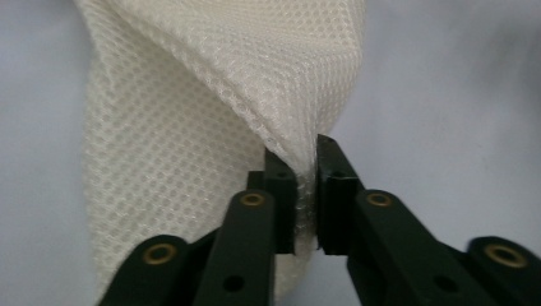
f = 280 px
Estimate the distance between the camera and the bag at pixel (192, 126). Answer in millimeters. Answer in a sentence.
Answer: I'd say 97 mm.
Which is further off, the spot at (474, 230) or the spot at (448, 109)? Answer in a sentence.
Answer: The spot at (448, 109) is the more distant one.
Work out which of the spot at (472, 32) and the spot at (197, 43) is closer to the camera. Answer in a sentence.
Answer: I'd say the spot at (197, 43).
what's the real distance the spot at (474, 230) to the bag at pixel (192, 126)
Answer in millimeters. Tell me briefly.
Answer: 139 mm or so.
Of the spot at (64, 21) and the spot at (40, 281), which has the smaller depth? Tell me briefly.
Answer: The spot at (40, 281).
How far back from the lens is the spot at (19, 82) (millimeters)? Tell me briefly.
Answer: Maybe 106 mm.
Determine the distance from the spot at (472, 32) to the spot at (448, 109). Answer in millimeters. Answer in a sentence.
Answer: The distance is about 74 mm.
